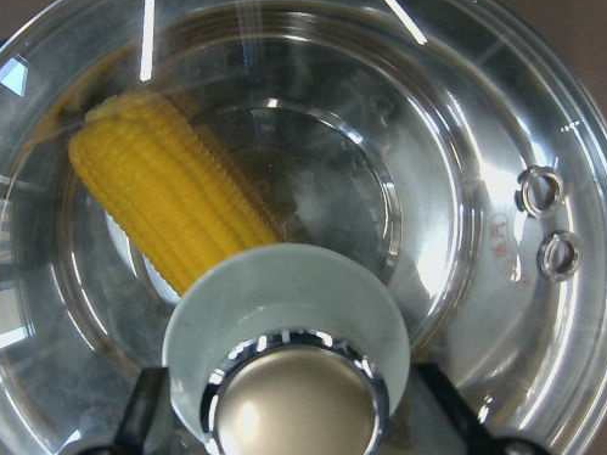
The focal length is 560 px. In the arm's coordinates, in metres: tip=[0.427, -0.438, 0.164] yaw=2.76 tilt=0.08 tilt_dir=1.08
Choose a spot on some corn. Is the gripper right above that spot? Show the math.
Corn: pixel (190, 212)
Where the gripper would land: (288, 390)
Error right in the image ≈ -0.034 m
Error up in the image ≈ 0.036 m
Image right, in the arm's axes = (cos(yaw), sin(yaw)) = (cos(2.76), sin(2.76)) = (-0.928, 0.372)
Image up, in the arm's axes = (-sin(yaw), cos(yaw)) = (-0.372, -0.928)
Move = error right × image right + error up × image up = -0.034 × (-0.928, 0.372) + 0.036 × (-0.372, -0.928) = (0.018, -0.046) m
Goal = tip + move = (0.427, -0.438) + (0.018, -0.046) = (0.445, -0.484) m
Distance to move = √(0.018² + (-0.046)²) = 0.049 m
Lined up (within 0.02 m)? 0.049 ≥ 0.02, so no
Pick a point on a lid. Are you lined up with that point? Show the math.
Lid: pixel (406, 133)
Where the gripper would land: (288, 390)
Error right in the image ≈ 0.060 m
Error up in the image ≈ 0.063 m
Image right, in the arm's axes = (cos(yaw), sin(yaw)) = (cos(2.76), sin(2.76)) = (-0.928, 0.372)
Image up, in the arm's axes = (-sin(yaw), cos(yaw)) = (-0.372, -0.928)
Move = error right × image right + error up × image up = 0.060 × (-0.928, 0.372) + 0.063 × (-0.372, -0.928) = (-0.079, -0.036) m
Goal = tip + move = (0.427, -0.438) + (-0.079, -0.036) = (0.348, -0.474) m
Distance to move = √((-0.079)² + (-0.036)²) = 0.087 m
Lined up (within 0.02 m)? 0.087 ≥ 0.02, so no
